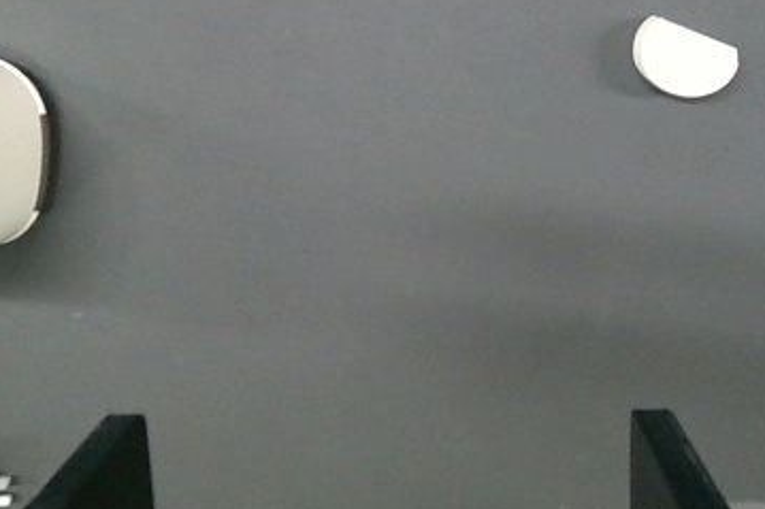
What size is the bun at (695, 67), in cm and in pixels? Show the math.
Real size ≈ 6.6 cm
Edge pixels: (634, 43), (730, 82)
Apparent size = √((730 - 634)² + (82 - 43)²) = 104 px
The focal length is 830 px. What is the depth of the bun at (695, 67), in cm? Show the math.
Depth = focal length · real size / apparent size = 830 · 6.6 / 104 = 52.7 cm
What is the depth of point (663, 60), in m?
0.530
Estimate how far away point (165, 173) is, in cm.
57.9
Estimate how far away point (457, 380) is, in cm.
60.3
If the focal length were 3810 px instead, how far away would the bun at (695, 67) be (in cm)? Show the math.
Depth = focal length · real size / apparent size = 3810 · 6.6 / 104 = 241.8 cm
